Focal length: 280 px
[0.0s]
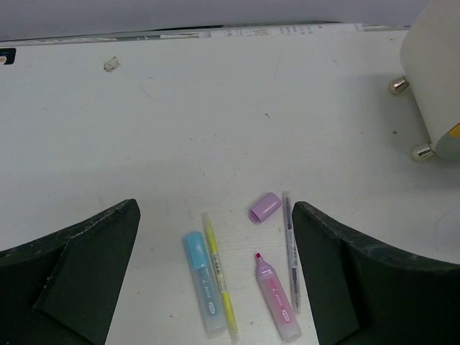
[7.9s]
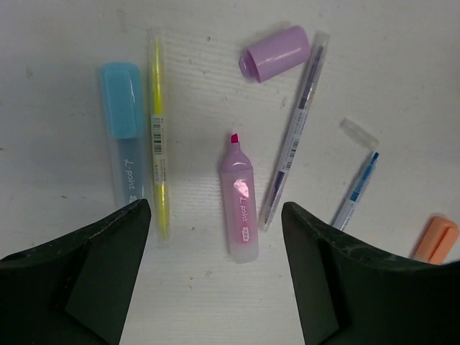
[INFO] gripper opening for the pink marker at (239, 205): 2.4 cm
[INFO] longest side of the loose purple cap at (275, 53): 4.7 cm
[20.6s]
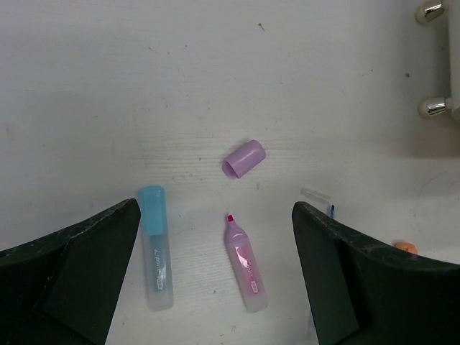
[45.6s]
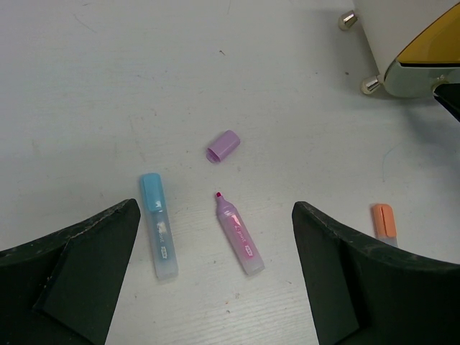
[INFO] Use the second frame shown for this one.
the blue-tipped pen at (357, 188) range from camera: 24.0 cm
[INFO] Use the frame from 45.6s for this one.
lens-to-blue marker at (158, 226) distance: 31.2 cm
